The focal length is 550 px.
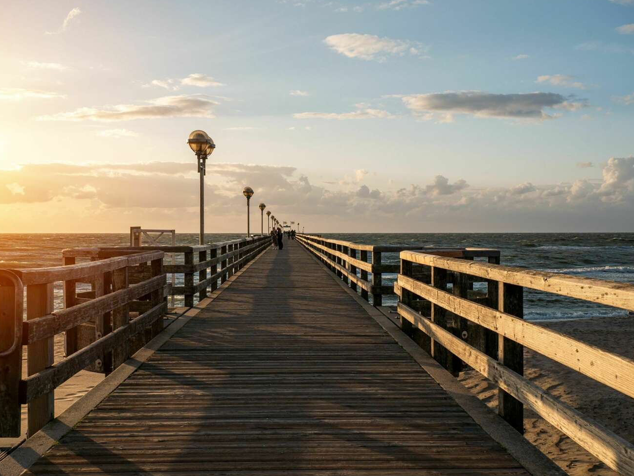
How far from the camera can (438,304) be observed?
5783mm

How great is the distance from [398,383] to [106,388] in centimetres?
264

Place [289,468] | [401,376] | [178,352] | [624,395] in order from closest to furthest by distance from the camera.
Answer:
[289,468], [401,376], [178,352], [624,395]

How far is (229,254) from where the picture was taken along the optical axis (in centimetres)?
1581

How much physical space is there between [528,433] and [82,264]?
271 inches

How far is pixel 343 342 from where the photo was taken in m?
7.17

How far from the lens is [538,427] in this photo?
8.59 m

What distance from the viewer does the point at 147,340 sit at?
22.9ft

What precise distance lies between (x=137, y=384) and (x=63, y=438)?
1.31 m

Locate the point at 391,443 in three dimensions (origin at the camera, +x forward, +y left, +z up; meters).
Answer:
(3.74, -0.50, -1.38)

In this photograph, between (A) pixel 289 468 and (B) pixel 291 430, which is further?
(B) pixel 291 430

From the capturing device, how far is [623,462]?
8.23 feet

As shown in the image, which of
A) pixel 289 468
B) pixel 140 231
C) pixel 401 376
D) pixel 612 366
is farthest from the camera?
pixel 140 231

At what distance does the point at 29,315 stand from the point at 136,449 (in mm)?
1202

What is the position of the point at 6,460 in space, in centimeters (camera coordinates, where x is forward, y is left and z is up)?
(338, 191, -137)

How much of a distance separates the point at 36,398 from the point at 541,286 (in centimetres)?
344

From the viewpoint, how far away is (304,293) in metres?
12.7

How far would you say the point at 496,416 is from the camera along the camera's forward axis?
4196mm

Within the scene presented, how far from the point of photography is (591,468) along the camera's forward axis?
682cm

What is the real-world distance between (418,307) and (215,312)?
141 inches

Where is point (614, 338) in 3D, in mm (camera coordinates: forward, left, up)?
(16785, -8941, -3009)

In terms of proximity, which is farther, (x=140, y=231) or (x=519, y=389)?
(x=140, y=231)

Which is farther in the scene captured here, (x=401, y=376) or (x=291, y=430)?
(x=401, y=376)
